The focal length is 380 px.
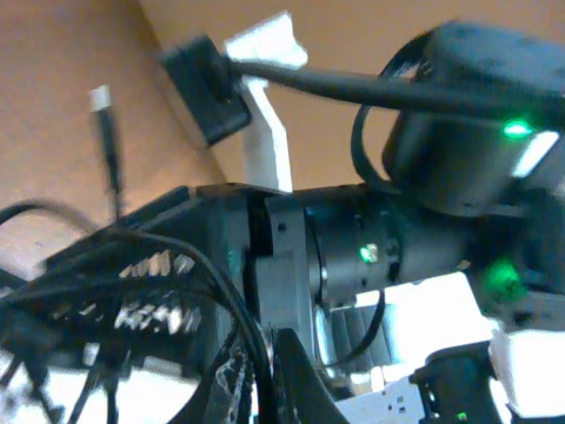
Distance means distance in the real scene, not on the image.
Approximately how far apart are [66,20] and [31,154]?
0.800 feet

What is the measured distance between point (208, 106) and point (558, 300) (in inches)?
6.94

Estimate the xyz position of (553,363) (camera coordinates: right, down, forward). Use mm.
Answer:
(202, 113, 288)

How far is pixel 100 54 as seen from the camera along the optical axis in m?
0.594

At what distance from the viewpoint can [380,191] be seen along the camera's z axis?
0.578 ft

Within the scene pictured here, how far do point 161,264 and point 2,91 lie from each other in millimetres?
412

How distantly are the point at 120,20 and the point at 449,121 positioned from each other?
0.711 m

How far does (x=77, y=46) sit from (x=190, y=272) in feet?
1.830

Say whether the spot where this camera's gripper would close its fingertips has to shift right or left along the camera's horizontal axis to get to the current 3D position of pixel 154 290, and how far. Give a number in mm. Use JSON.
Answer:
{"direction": "left", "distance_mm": 41}

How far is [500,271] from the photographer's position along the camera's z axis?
18.0 centimetres

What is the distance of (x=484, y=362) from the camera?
0.382 m

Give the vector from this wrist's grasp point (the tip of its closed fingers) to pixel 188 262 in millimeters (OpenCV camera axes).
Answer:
(-29, -17, 36)

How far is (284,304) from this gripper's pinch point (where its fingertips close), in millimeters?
38

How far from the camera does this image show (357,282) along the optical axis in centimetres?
16.4

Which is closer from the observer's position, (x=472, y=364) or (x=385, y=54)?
(x=472, y=364)

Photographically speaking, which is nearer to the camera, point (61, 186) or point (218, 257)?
point (218, 257)

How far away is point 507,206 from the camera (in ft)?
0.582

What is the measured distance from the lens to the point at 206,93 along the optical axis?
15.0 cm

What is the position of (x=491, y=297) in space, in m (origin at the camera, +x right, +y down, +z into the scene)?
(0.100, 0.041, 0.185)

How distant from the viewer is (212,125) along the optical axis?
152 mm

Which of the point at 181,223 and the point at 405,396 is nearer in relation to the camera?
the point at 181,223

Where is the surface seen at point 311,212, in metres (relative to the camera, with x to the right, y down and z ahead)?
(0.012, 0.000, 0.161)

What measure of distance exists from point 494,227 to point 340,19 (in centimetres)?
68.3

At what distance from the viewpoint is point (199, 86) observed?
0.148 m

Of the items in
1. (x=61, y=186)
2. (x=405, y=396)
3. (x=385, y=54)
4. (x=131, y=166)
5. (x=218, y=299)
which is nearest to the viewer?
(x=218, y=299)

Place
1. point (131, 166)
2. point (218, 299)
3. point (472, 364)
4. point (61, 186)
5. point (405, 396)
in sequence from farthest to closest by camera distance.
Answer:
point (131, 166)
point (61, 186)
point (405, 396)
point (472, 364)
point (218, 299)

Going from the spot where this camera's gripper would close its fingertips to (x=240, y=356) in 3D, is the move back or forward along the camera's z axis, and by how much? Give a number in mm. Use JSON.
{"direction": "back", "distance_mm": 19}
